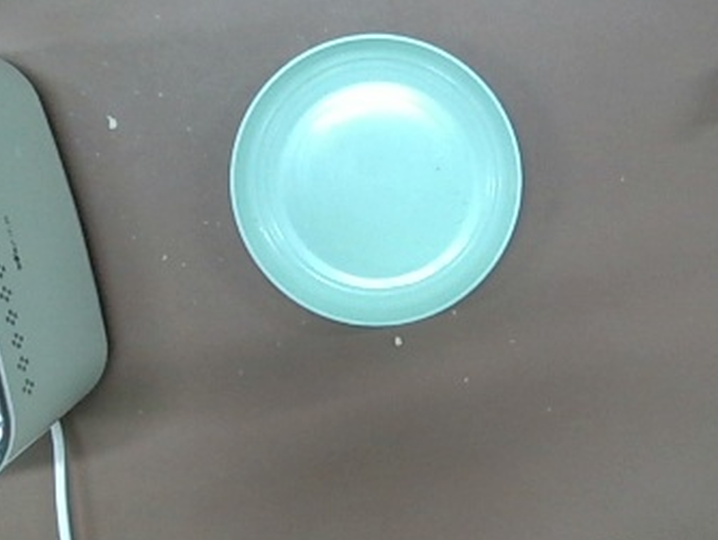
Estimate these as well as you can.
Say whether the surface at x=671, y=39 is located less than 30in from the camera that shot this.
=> Yep
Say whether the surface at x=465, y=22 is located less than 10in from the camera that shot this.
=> Nope
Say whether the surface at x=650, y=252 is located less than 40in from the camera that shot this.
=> Yep
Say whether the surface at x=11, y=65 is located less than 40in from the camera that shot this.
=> Yep
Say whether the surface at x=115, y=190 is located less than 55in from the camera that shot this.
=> Yep
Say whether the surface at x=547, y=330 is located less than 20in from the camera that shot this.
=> Nope
